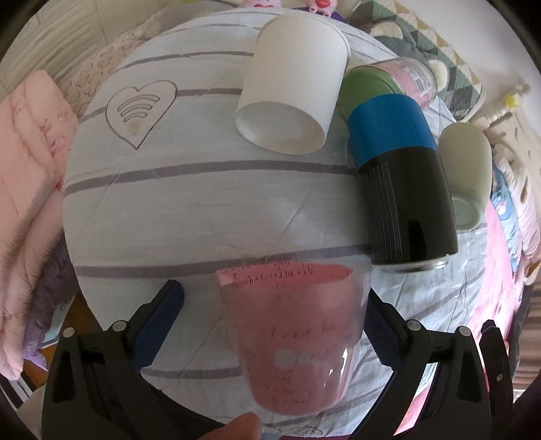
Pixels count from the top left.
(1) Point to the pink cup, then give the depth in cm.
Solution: [291, 338], 6.5 cm
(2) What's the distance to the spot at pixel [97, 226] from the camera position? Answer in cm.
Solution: 10.3
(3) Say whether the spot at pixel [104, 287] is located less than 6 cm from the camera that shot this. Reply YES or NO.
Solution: NO
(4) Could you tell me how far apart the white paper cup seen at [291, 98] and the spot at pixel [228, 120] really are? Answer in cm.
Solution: 5.9
